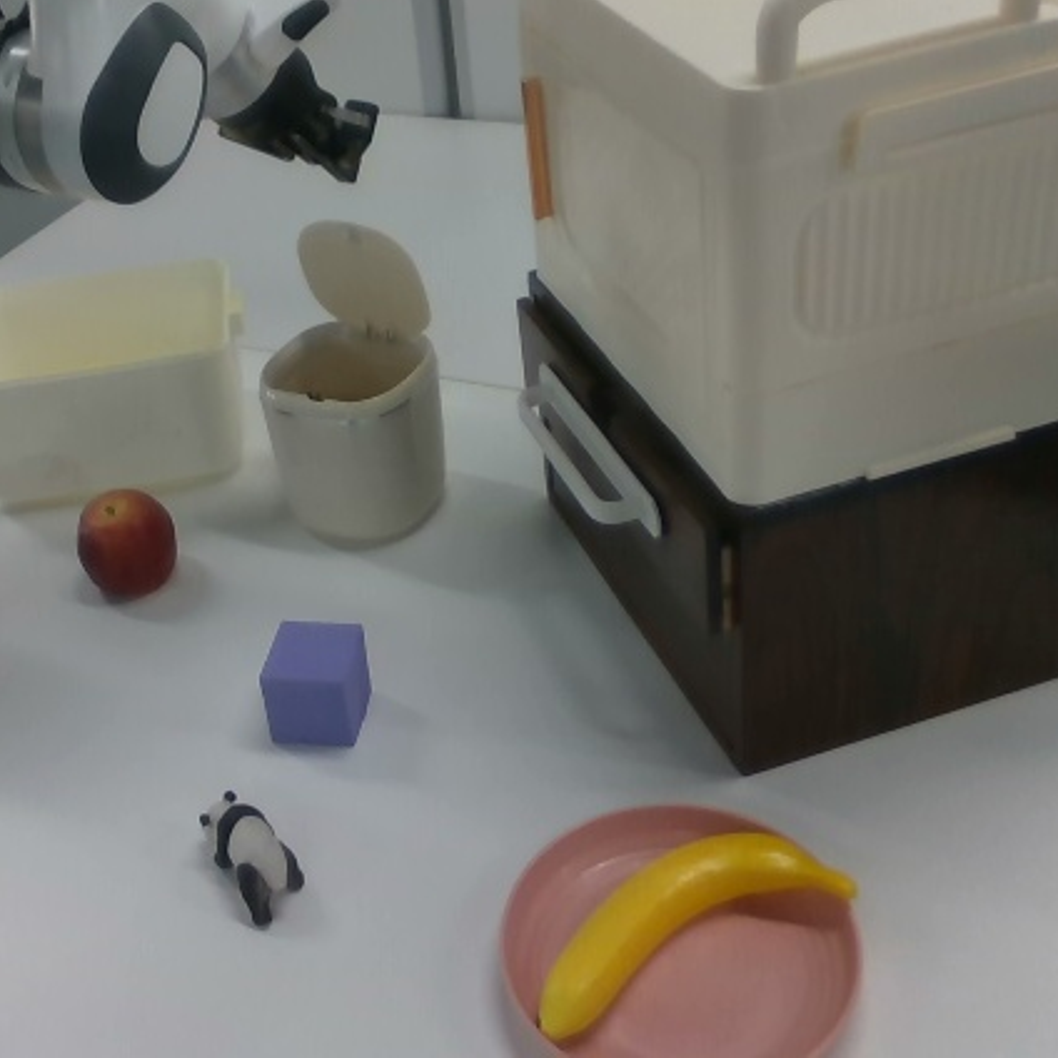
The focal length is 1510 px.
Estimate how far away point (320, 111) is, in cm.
102.2
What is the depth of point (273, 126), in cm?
100.1
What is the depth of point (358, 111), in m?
1.036
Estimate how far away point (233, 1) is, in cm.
91.0
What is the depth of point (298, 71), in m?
0.993
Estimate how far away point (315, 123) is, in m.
1.034
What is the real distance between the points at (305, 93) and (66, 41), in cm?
21.3
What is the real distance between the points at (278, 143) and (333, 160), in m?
0.046
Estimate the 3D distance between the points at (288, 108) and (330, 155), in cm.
9.6
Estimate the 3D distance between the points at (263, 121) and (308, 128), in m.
0.059
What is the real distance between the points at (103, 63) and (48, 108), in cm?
4.0
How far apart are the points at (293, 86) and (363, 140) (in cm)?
7.1
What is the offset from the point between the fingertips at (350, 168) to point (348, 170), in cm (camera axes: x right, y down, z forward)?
-0.1, 0.5, -1.6
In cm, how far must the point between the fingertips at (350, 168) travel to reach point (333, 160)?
4.7
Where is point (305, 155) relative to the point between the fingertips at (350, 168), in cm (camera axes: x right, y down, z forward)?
-3.1, -0.1, -4.3
